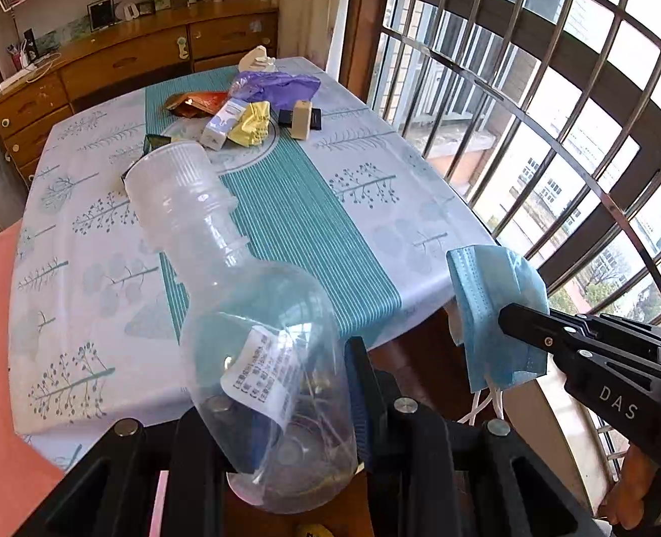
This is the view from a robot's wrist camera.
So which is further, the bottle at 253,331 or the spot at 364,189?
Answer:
spot at 364,189
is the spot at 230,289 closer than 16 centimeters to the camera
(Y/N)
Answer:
Y
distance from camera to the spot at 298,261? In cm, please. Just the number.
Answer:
33.3
